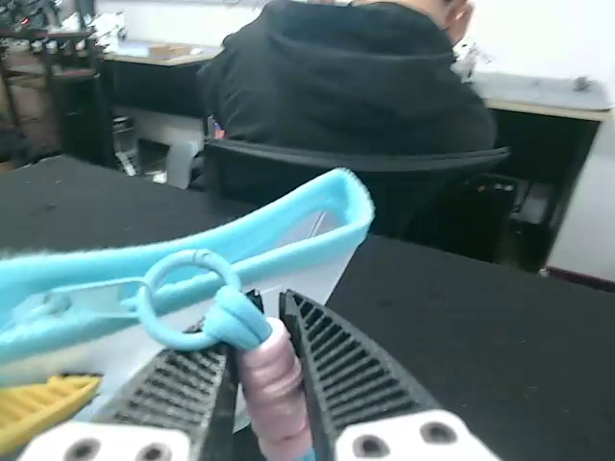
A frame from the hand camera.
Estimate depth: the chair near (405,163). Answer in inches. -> 22.5 in
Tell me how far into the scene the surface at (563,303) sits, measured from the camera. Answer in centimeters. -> 38.8 cm
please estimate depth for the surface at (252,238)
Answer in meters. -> 0.168 m
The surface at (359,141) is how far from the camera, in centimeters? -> 58.4 cm
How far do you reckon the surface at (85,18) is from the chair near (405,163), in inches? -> 105.7 in
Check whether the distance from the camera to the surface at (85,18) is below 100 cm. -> no
